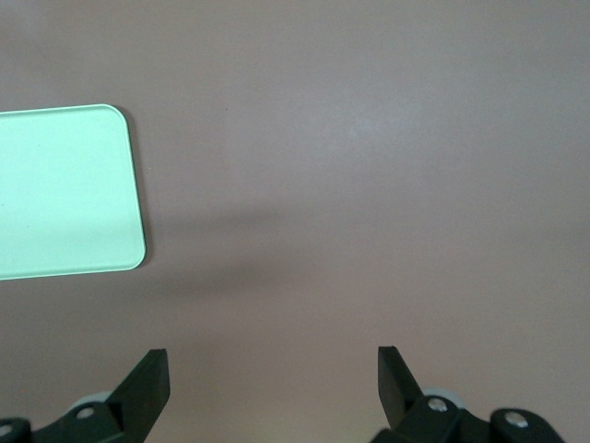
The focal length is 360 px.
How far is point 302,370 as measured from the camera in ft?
2.06

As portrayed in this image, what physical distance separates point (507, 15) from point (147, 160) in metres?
0.59

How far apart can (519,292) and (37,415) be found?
0.89 m

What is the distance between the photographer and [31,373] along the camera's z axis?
631 millimetres

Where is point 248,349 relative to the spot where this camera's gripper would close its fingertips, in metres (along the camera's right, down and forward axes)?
(-0.075, 0.161, 0.459)

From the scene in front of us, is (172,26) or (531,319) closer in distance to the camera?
(172,26)

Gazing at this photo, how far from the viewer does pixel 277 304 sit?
608 millimetres

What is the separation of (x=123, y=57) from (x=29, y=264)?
0.38m

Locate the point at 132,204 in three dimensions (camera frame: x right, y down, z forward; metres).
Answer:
(-0.268, -0.030, 0.577)

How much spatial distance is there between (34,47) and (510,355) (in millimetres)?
927

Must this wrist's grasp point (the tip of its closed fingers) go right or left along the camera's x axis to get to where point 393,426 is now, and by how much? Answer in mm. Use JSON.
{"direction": "right", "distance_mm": 43}

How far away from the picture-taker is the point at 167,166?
0.57 meters

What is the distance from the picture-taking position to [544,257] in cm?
59.3

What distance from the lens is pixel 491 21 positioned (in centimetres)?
53.1

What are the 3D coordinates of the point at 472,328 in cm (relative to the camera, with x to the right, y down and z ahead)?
(30.4, 18.2, 61.5)

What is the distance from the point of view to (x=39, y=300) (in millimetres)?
608

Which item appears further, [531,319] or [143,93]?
[531,319]

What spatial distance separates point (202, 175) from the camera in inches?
22.49

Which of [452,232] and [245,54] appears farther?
[452,232]

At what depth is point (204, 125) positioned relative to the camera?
0.56 meters

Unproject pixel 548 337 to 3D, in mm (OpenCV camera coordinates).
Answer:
(439, 200, 618)

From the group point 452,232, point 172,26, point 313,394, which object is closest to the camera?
point 172,26

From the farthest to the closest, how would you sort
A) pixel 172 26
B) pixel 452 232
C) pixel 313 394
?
pixel 313 394
pixel 452 232
pixel 172 26

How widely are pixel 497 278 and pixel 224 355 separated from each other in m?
0.49

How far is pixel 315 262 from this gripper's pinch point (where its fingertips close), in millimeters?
434

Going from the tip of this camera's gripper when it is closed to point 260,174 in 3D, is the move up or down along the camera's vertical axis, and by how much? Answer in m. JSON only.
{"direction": "up", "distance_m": 0.136}

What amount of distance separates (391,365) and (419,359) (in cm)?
56.2
